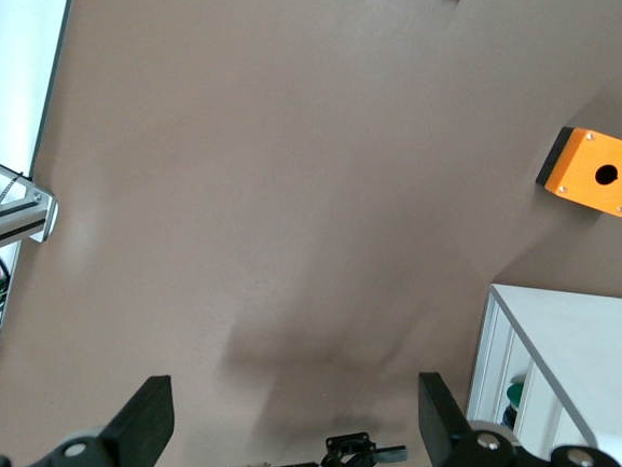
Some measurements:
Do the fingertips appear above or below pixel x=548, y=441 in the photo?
Above
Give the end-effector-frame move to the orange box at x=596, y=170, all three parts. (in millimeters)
Right by 298 mm / up by 89 mm / forward by 275 mm
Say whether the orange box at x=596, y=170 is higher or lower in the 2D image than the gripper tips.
Higher
